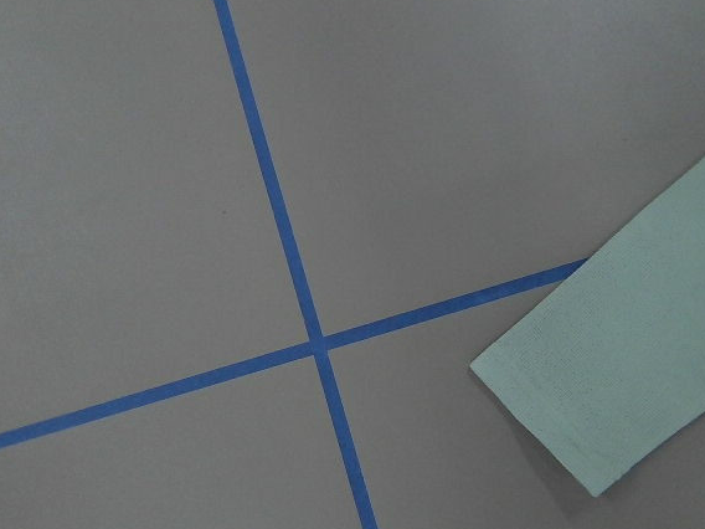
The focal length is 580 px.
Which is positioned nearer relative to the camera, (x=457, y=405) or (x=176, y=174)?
(x=457, y=405)

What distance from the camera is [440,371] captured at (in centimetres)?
40.2

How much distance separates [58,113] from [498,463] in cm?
41.1

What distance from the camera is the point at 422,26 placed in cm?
44.2

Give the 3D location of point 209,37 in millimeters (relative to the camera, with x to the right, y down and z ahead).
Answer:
(-110, -174, 446)

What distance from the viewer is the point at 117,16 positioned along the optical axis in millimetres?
451

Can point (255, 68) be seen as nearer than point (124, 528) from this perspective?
No

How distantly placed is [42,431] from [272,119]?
277 millimetres

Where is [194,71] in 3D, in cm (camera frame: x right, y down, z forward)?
(-12.0, -14.7, 44.2)

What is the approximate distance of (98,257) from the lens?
1.386ft

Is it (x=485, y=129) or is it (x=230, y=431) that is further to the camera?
(x=485, y=129)

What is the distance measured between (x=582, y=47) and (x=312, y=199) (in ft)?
0.765

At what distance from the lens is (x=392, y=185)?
424mm

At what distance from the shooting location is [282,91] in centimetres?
43.7

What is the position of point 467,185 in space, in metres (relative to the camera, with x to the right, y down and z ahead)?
(0.084, -0.057, 0.422)

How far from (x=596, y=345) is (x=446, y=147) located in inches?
6.96

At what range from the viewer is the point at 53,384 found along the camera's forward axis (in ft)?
1.343

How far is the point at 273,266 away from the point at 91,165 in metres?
0.158

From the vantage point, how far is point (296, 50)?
442 millimetres

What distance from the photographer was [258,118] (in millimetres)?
435

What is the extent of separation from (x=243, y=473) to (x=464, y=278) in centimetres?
20.5
